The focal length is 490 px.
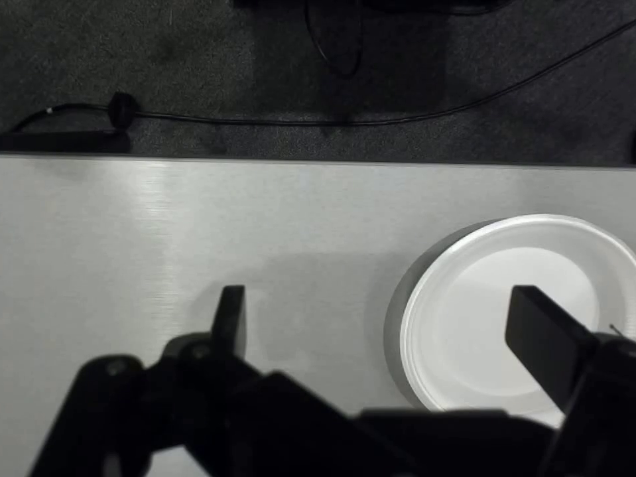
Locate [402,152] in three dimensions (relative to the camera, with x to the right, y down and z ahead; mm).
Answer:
(201, -208, 1192)

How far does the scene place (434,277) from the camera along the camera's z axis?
43.7 cm

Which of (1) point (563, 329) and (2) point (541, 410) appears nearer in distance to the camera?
(1) point (563, 329)

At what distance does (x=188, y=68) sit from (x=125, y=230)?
795 millimetres

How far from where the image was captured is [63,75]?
1093mm

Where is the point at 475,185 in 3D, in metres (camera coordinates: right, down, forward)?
(0.138, -0.047, 0.443)

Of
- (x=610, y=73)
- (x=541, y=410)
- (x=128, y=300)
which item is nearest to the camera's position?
(x=128, y=300)

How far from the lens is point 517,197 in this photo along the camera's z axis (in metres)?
0.450

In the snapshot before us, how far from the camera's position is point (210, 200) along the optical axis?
42.7cm

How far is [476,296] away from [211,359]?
398 mm

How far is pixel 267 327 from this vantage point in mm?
464

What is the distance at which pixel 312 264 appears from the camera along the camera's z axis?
0.450m

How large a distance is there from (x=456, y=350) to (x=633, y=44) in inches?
41.94

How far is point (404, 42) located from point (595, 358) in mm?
1129

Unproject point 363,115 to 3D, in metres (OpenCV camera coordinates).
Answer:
(0.107, -0.292, 1.164)

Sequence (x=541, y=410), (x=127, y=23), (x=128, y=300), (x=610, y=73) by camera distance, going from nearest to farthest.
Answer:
1. (x=128, y=300)
2. (x=541, y=410)
3. (x=127, y=23)
4. (x=610, y=73)

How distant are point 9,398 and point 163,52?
0.866m

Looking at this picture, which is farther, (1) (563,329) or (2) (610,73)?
(2) (610,73)

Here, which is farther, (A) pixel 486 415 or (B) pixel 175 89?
(B) pixel 175 89

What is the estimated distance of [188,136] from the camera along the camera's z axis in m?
1.145

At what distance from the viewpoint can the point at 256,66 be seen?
1.120 m

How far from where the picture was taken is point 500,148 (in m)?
1.209

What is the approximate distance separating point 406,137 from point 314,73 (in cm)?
26.6
